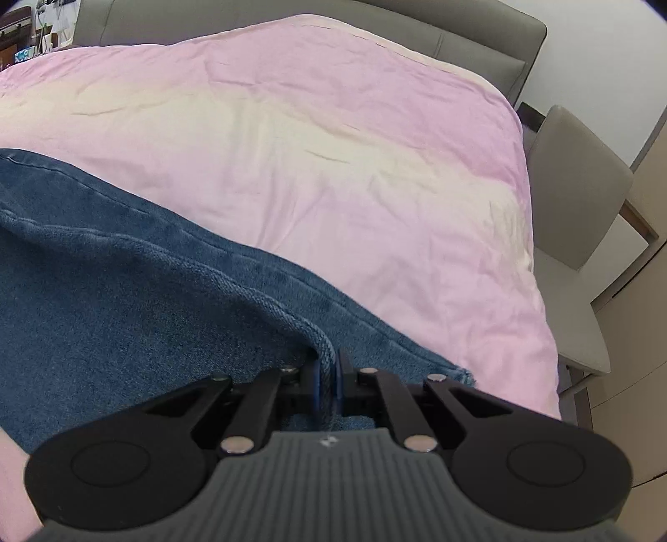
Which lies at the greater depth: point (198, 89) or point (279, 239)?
Point (198, 89)
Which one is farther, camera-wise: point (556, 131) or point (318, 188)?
Point (556, 131)
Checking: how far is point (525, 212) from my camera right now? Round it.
56 cm
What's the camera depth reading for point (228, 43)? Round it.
60 cm
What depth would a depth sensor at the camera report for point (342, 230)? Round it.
33 cm
